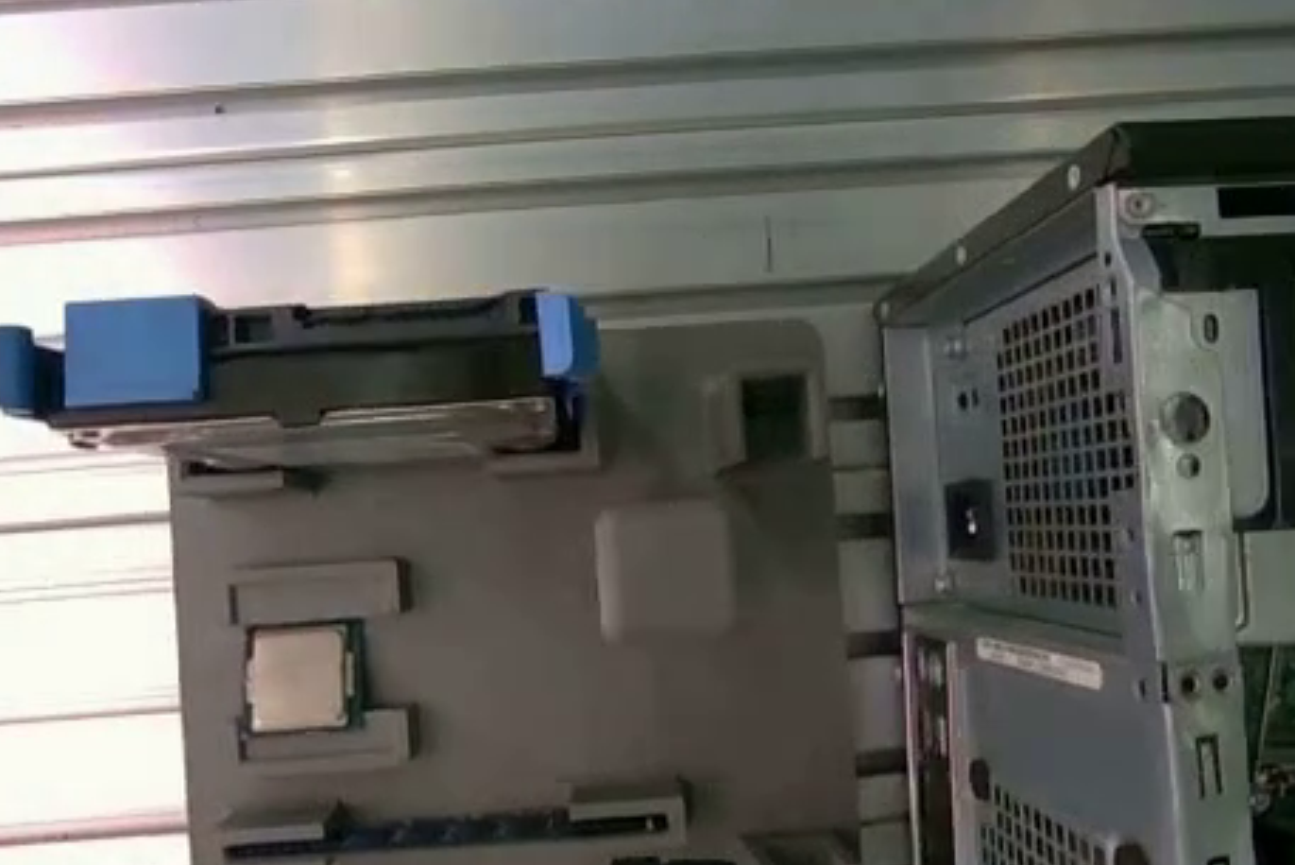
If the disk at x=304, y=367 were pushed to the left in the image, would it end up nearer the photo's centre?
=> no
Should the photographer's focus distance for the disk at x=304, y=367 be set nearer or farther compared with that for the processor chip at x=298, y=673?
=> nearer
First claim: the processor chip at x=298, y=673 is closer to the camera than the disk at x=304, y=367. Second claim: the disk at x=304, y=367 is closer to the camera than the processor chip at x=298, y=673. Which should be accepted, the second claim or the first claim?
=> the second claim
